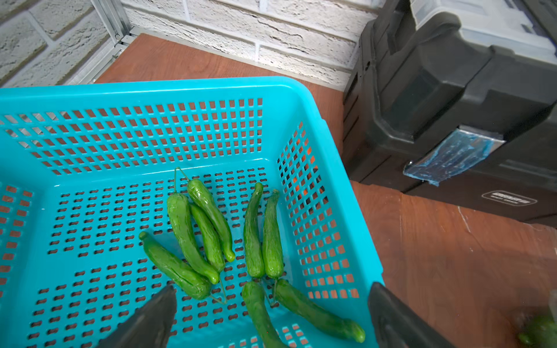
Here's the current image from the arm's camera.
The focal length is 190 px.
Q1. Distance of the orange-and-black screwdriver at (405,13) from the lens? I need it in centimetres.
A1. I can't see the orange-and-black screwdriver here.

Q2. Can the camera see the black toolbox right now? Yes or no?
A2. Yes

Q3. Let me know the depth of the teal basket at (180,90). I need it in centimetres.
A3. About 19.5 cm.

